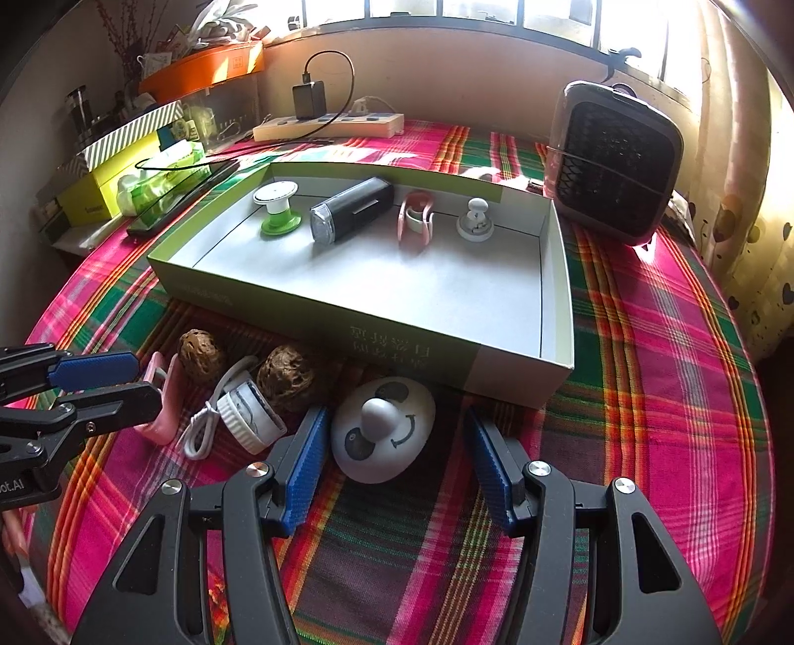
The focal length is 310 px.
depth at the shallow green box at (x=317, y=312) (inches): 5
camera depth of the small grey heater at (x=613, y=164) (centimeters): 16
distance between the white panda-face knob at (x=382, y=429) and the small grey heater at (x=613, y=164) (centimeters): 25
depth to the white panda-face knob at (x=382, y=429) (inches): 4
